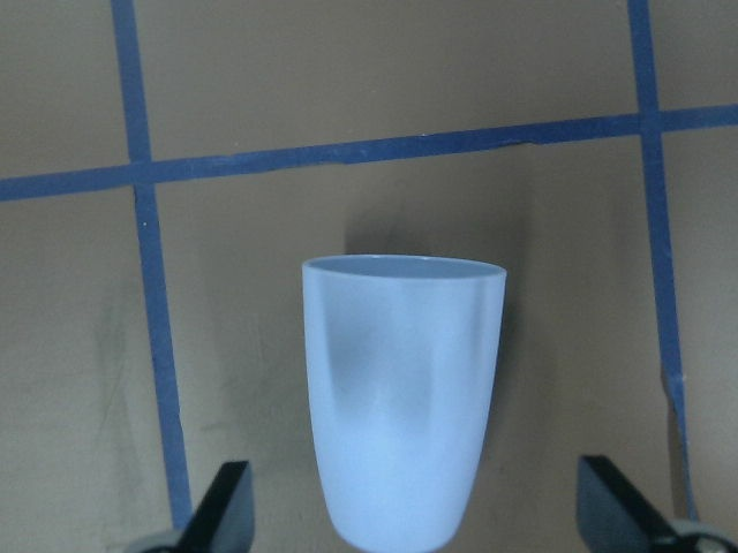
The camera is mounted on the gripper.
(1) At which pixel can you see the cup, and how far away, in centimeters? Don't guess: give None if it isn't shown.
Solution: x=404, y=391, 18.6 centimetres
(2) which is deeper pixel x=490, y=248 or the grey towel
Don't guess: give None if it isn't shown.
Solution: None
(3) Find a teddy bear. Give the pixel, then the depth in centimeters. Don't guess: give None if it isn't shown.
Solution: None
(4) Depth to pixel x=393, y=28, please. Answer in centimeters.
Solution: 24.5 centimetres
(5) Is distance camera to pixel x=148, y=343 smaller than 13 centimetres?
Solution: No
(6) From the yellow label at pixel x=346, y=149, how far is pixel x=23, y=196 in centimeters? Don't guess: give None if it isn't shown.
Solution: None
